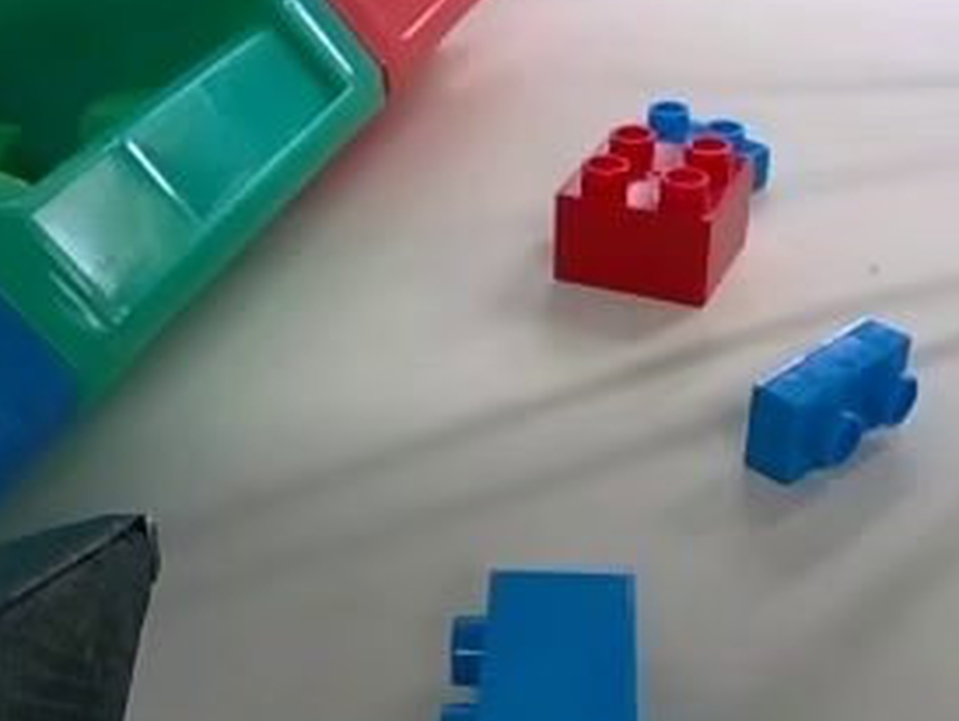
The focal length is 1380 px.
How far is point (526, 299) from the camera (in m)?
0.267
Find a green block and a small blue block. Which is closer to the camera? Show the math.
Green block: at (124, 75), depth ~ 28.4 cm
Small blue block: at (848, 390), depth ~ 21.8 cm
Compare the depths: 21.8 < 28.4
Closer to the camera: small blue block
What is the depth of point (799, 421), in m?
0.214
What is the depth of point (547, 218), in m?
0.294
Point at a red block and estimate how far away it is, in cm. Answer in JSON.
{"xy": [652, 218], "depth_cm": 26.1}
